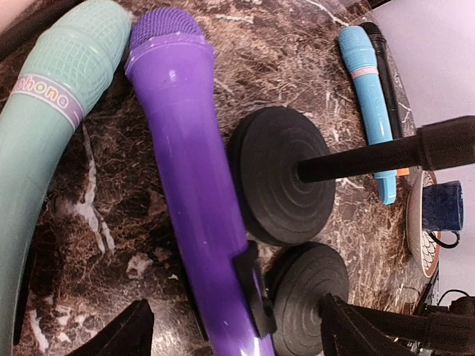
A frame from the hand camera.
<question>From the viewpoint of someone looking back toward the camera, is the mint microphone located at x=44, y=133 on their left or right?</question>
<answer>Right.</answer>
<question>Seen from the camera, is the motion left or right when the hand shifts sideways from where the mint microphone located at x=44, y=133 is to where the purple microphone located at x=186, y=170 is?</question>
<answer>Right.</answer>
